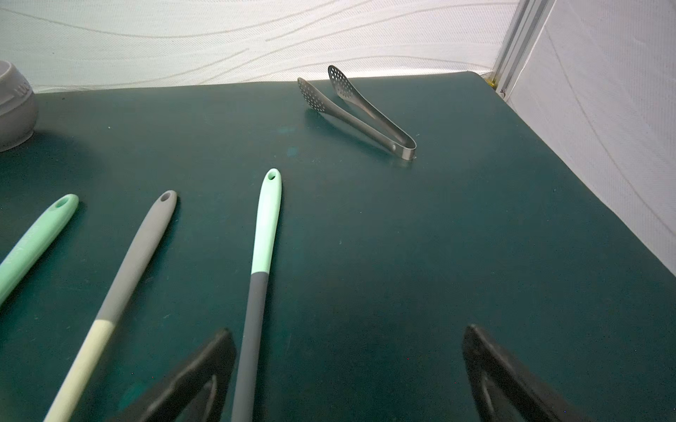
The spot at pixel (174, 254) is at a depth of 19.7 cm.
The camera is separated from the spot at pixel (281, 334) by 16.0 cm.
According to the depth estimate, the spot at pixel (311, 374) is 14.7 cm from the camera.
